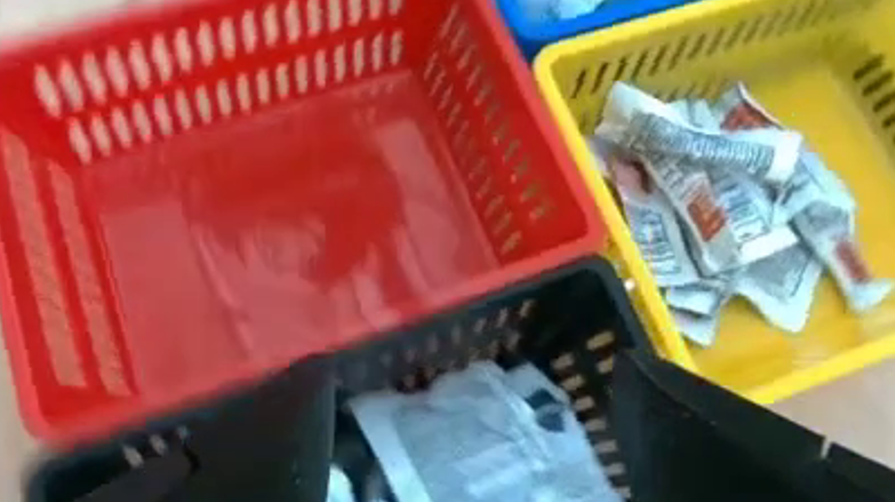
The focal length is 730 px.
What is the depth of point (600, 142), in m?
0.25
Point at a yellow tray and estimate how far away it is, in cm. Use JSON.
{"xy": [878, 45], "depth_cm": 25.8}
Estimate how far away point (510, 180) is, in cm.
22.5
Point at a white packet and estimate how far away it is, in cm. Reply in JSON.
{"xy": [644, 126], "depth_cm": 23.6}
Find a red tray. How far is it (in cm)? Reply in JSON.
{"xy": [274, 173], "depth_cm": 25.2}
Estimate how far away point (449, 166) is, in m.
0.26
